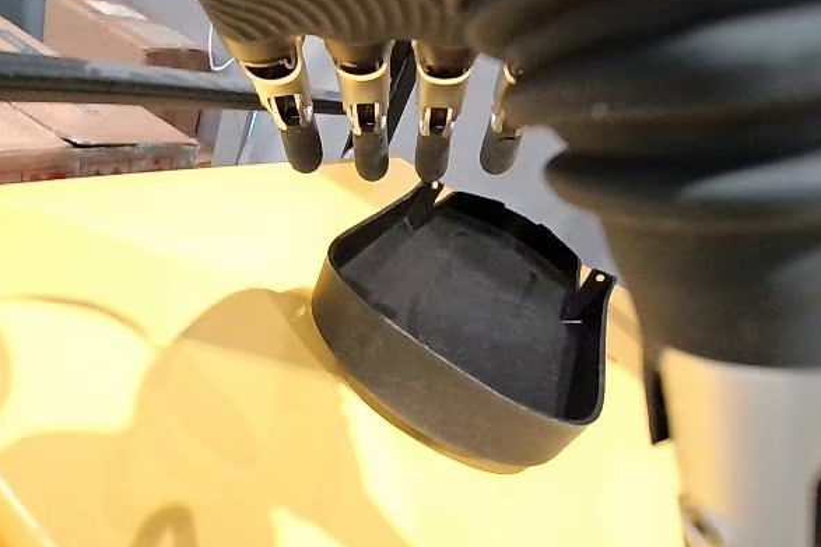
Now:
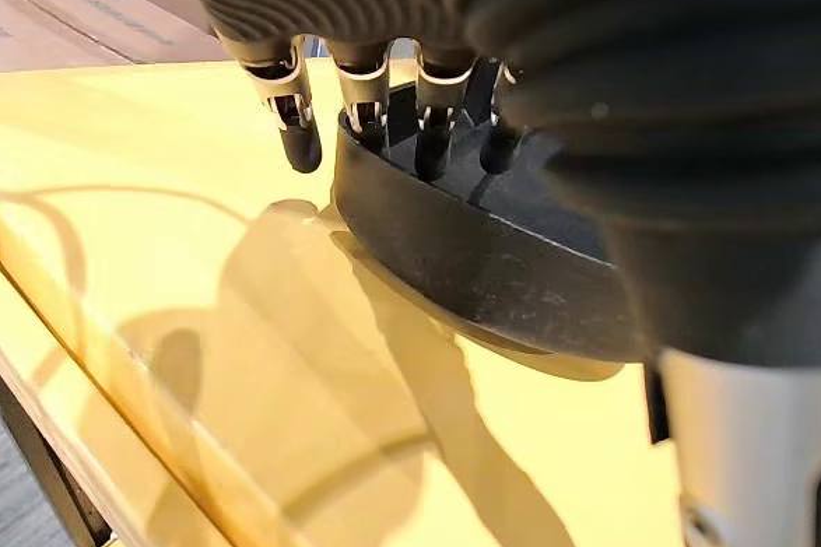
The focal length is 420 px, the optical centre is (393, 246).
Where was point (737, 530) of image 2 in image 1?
on the gripper
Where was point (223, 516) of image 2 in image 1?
out of view
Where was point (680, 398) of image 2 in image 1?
on the gripper
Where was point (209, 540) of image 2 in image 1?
out of view
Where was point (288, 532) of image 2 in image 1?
out of view
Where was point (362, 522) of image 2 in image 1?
out of view
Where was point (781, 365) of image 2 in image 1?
on the gripper
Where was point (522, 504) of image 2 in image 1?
out of view
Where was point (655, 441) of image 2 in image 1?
on the gripper
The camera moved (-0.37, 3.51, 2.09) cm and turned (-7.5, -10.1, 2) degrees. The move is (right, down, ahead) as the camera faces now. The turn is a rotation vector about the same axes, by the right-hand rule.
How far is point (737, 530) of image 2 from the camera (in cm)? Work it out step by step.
In image 1: it moves with the camera, so can't triangulate
Estimated depth ≈ 6.4 cm
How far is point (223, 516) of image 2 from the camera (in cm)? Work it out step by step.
In image 1: out of view, so can't triangulate
Estimated depth ≈ 9.4 cm
